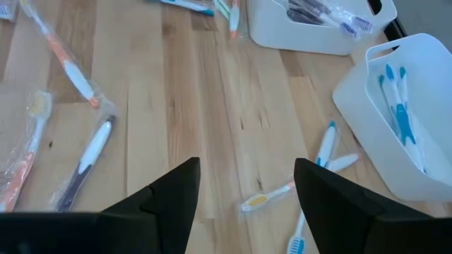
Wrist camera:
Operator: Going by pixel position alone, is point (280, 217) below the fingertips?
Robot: Yes.
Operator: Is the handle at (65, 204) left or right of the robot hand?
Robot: Left.
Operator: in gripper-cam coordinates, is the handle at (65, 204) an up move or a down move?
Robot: Down.
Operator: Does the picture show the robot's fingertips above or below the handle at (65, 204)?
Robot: Above.
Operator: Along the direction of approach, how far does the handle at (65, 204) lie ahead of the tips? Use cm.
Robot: Approx. 8.5 cm.
